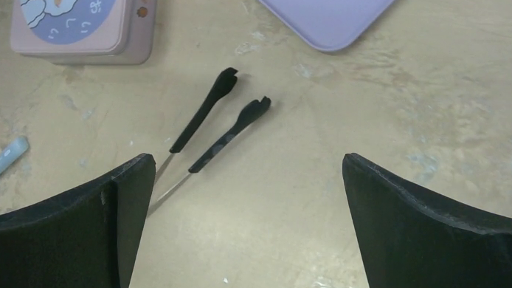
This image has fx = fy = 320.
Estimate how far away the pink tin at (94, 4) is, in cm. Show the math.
Real size: about 19.2 cm
Edge pixels: (14, 4), (156, 4)
Size in the image = 156 - 14 = 142 px
Distance from the camera = focal length * real size / size in the image = 320 * 19.2 / 142 = 43.3 cm
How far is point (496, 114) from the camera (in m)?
0.31
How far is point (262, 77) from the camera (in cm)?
38.2
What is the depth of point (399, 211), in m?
0.09
